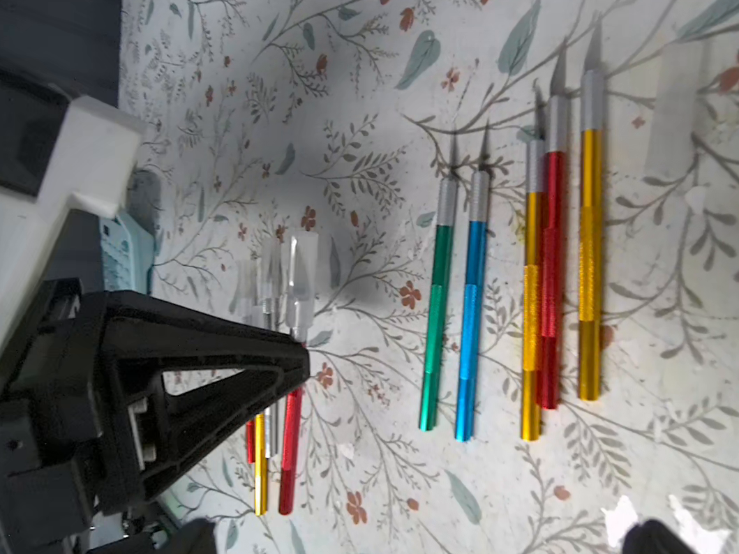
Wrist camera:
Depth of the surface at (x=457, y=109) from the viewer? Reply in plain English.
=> Approximately 0.222 meters.
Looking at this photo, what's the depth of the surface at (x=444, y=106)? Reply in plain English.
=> 0.229 meters, roughly.
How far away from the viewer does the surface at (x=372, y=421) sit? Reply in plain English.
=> 0.264 meters from the camera.
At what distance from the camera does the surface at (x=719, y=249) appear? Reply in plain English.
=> 0.137 meters.
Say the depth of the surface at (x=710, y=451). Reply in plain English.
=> Close to 0.137 meters.
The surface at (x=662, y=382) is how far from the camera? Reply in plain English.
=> It's 0.148 meters away.
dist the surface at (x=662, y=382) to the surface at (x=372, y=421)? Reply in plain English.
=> Best guess: 0.157 meters.
